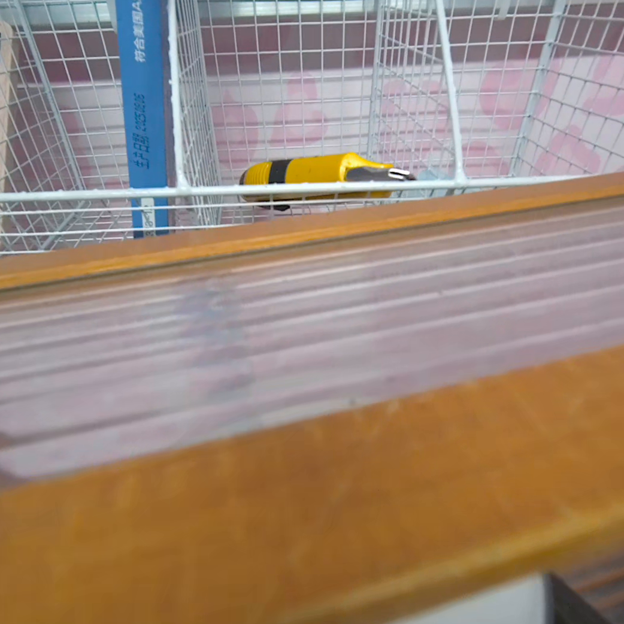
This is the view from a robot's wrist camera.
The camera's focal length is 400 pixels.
Query: I need the offset from my fingertips to the blue book at 141,21 along my own left/right, up/down and forward/back axes. Give it in centimeters. Return JSON. Positive means left and up and forward.
Result: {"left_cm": 6.2, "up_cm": 12.2, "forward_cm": 12.0}
